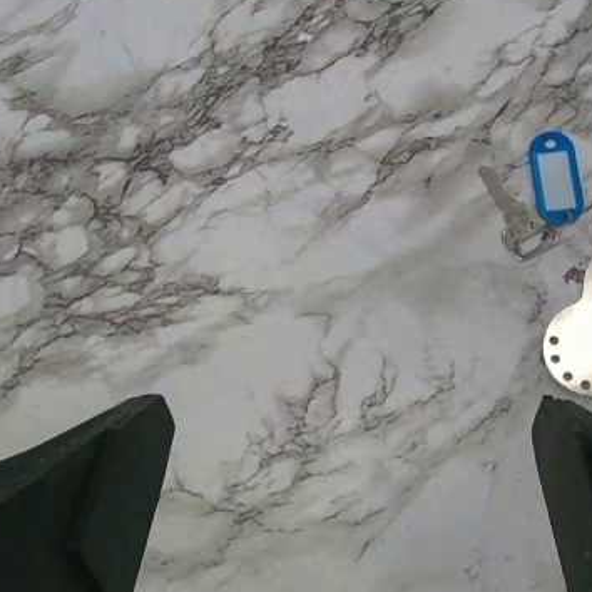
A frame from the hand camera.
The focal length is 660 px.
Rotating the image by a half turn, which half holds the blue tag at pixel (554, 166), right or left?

left

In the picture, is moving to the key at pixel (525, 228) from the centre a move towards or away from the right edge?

towards

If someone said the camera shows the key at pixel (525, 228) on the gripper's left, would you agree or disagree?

disagree

